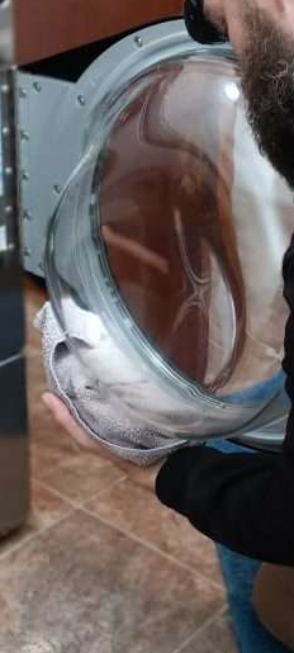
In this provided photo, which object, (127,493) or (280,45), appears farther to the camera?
(127,493)

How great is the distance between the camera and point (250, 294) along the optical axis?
1302 millimetres

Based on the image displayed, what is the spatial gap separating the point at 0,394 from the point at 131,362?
0.74ft

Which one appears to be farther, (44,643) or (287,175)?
(44,643)

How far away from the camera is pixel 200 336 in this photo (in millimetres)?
1323

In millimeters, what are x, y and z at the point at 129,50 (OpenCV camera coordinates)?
(-17, -277, 1035)

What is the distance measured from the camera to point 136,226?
1.29 metres

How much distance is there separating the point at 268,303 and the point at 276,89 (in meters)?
0.48

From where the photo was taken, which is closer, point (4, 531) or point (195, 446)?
point (195, 446)

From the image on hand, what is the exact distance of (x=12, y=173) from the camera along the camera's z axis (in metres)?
1.22

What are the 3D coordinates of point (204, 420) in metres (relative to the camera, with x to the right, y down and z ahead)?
(0.07, 0.11, 1.19)

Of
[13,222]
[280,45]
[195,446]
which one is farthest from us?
[13,222]

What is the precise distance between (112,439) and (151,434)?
5 cm

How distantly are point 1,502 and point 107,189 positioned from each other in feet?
1.56

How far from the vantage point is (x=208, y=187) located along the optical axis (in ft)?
4.25

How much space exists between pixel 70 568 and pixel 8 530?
0.11 metres

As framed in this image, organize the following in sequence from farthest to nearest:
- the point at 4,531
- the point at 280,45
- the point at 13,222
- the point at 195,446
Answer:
1. the point at 4,531
2. the point at 13,222
3. the point at 195,446
4. the point at 280,45

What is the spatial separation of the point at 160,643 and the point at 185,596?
0.09m

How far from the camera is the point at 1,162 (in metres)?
1.20

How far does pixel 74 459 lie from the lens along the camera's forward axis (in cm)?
166

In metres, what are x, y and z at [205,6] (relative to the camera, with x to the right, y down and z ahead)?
(0.05, -0.28, 0.89)

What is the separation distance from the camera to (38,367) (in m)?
1.88

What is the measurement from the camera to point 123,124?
1154 millimetres
